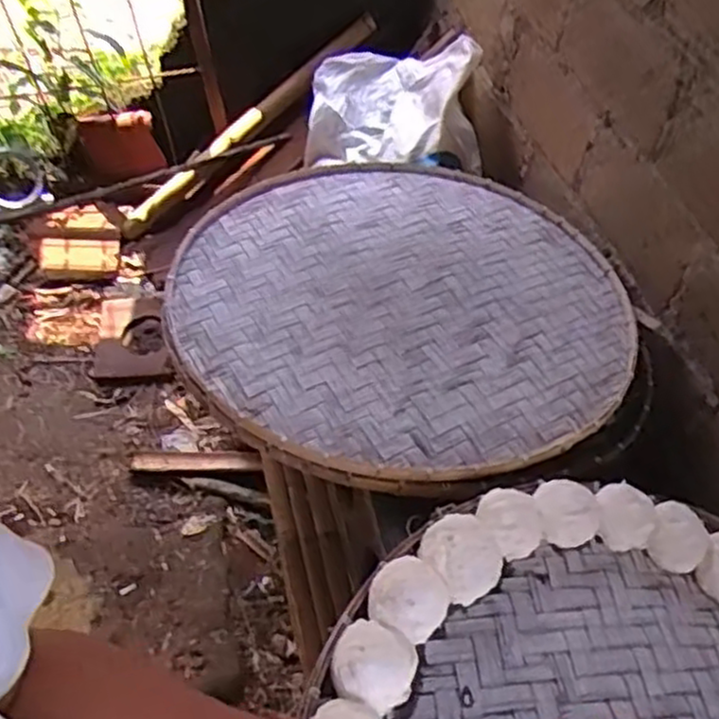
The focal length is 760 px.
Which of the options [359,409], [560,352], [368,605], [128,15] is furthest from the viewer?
[128,15]

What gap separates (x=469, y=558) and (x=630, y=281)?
2.084 ft

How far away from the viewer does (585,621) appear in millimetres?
861

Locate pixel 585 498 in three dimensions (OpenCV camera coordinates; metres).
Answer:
(0.271, 0.166, 0.908)

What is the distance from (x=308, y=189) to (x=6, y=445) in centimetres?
86.2

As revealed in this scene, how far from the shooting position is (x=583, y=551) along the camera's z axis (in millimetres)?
912

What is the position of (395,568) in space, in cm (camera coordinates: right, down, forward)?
(4.0, 22.8, 82.5)

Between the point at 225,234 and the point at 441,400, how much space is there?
1.497ft

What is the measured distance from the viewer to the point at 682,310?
116.1 centimetres

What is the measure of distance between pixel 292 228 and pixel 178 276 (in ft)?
0.689

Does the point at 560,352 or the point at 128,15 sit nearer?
the point at 560,352

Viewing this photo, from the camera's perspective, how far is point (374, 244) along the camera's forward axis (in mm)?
1211

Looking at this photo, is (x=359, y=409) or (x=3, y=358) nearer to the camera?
(x=359, y=409)

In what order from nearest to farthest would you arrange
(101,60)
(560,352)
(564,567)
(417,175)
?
(564,567), (560,352), (417,175), (101,60)

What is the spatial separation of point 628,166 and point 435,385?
1.692 ft

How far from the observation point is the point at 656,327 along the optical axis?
1176 mm

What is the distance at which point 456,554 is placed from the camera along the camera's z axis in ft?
2.730

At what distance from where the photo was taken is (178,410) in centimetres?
166.5

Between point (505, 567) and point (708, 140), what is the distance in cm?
65.2

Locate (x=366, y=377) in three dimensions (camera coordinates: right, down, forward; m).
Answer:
(0.010, 0.025, 1.032)

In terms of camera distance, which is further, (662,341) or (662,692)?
(662,341)

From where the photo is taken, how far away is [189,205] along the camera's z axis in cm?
193.3

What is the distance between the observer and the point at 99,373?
67.46 inches
